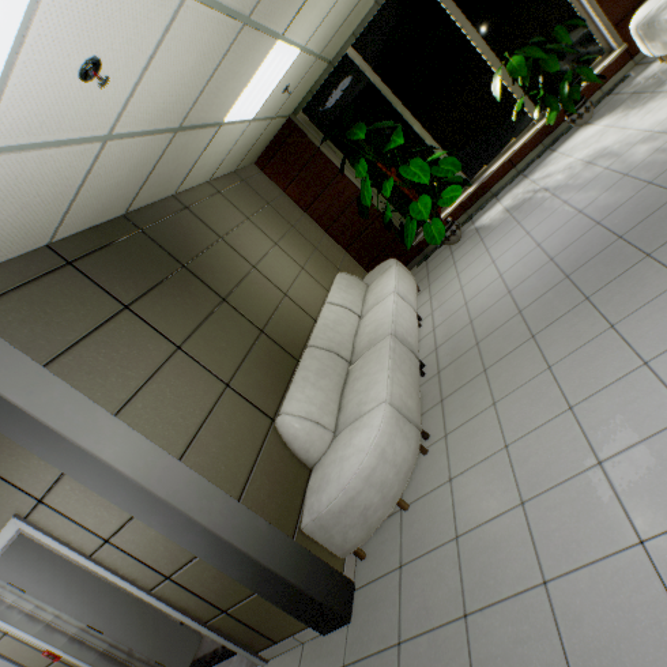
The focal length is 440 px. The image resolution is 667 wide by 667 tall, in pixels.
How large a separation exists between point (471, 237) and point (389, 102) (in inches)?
102

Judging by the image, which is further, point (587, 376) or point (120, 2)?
point (587, 376)

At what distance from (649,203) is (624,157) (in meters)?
1.28

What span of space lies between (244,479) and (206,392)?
0.76 meters

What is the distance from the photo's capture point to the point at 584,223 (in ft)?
14.0

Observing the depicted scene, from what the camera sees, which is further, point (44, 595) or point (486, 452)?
point (44, 595)

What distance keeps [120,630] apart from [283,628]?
79.2 inches

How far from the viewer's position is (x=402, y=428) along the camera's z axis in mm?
3499

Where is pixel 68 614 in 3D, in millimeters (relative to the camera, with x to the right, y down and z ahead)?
(-2399, 2565, 3960)

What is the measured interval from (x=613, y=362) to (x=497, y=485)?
109cm

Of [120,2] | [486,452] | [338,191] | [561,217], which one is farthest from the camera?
[338,191]

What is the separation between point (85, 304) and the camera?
324 cm

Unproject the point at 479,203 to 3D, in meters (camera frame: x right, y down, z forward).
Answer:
(2.51, -2.20, 7.44)

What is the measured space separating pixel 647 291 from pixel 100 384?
3.74 metres

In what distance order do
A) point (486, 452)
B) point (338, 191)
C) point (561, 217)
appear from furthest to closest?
point (338, 191) > point (561, 217) > point (486, 452)

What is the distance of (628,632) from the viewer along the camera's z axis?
5.53 ft

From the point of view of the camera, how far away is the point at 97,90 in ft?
8.10

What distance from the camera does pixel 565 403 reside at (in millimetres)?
2815

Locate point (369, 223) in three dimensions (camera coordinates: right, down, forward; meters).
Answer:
(0.67, -1.95, 7.91)

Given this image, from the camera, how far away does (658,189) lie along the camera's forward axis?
368 centimetres

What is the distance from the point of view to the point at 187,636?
443 centimetres

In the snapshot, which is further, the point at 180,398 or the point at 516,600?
the point at 180,398

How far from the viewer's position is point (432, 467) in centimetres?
347
